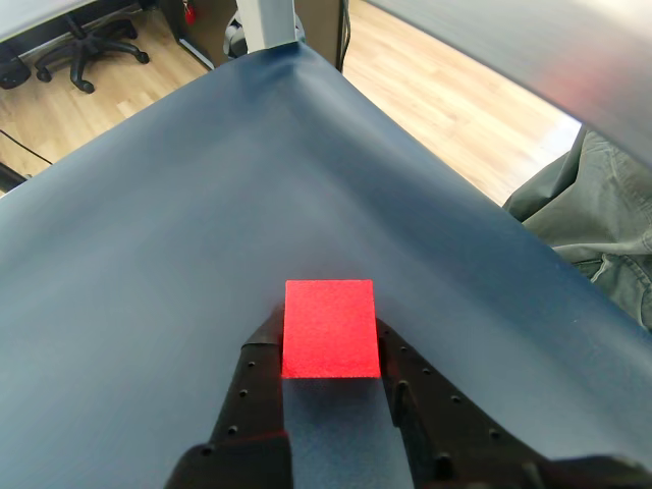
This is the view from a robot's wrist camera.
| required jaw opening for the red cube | 4.2 centimetres |
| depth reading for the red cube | 11.3 centimetres |
